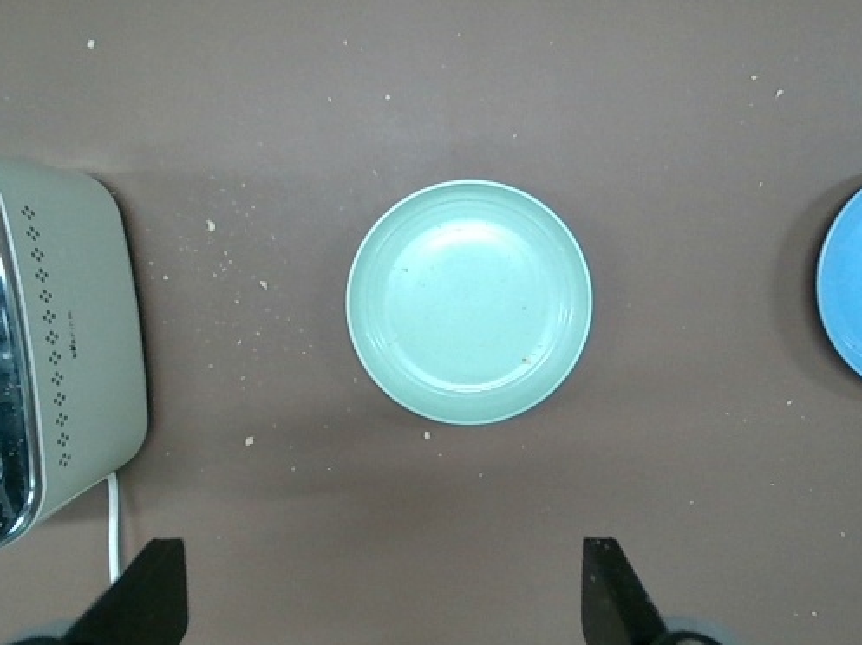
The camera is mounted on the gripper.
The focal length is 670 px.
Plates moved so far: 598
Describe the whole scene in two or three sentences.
A mint-green plate sits in the middle of a brownish surface scattered with crumbs. On the left is part of a pale appliance that looks like a toaster, with a white cord, and the edge of a blue round dish shows on the right. Two dark gripper fingers reach in from the bottom.
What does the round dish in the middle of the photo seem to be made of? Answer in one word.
Plastic
Suppose you drive the end effector forward by 160 millimetres. Would you still come up short of the mint-green plate @ <467, 302>?
yes
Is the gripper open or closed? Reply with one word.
Open
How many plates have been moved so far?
598 plates
